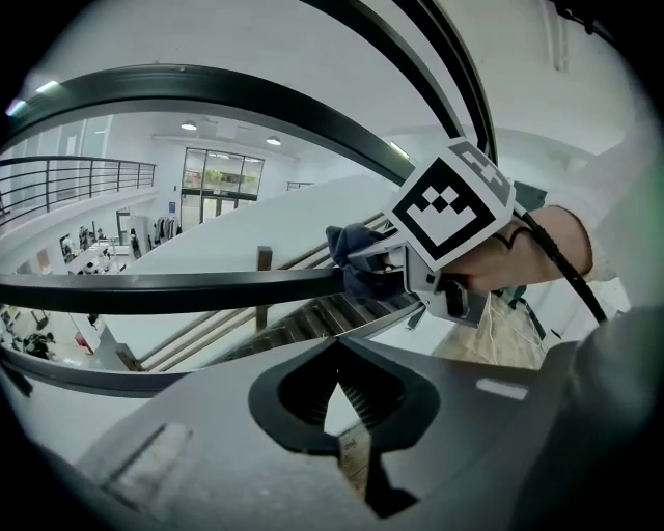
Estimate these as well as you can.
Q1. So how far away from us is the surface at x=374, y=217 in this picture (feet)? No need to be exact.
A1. I'd estimate 7 ft.

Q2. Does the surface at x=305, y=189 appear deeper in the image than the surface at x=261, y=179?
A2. Nope.

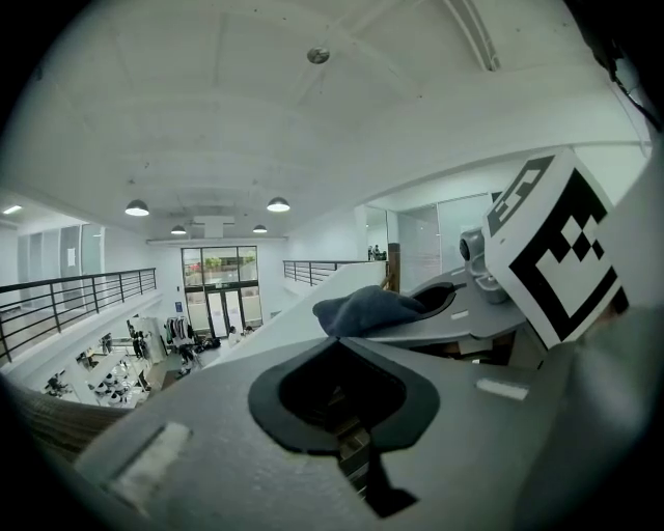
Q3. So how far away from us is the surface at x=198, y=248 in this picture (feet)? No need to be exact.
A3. I'd estimate 18 ft.

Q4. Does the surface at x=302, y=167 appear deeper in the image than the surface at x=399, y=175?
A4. Yep.

